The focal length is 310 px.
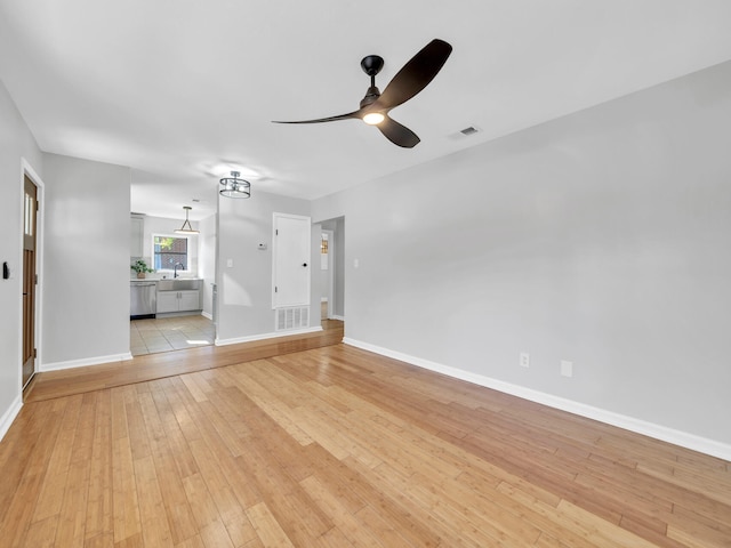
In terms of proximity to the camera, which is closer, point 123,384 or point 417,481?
point 417,481

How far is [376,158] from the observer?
11.7 feet

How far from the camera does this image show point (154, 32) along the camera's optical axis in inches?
67.3

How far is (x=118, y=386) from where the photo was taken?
3020 mm

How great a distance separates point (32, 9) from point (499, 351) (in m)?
3.95

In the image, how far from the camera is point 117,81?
2.14m

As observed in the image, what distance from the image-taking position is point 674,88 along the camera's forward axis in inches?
83.5

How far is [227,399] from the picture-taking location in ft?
9.07

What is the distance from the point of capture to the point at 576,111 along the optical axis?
252cm

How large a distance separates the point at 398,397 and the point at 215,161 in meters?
3.41

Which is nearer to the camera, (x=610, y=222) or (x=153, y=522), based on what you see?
(x=153, y=522)

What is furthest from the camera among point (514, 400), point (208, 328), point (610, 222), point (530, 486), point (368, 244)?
point (208, 328)

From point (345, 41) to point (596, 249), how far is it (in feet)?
7.79

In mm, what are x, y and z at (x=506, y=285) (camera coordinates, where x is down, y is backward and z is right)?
(116, -2969, 1369)

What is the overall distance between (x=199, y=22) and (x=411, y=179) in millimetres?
2686

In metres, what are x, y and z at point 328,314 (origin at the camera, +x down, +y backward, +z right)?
(0.95, -7.18, -0.87)

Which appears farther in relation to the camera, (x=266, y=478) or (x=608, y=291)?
(x=608, y=291)

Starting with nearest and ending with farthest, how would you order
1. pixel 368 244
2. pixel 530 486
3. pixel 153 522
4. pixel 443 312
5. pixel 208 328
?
pixel 153 522, pixel 530 486, pixel 443 312, pixel 368 244, pixel 208 328

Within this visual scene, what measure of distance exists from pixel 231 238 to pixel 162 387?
2.49 m

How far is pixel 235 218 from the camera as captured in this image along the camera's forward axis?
192 inches

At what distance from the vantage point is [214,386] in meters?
3.05

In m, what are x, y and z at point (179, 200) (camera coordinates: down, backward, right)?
(-1.38, -5.71, -3.47)

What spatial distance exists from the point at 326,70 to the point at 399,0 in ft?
2.17
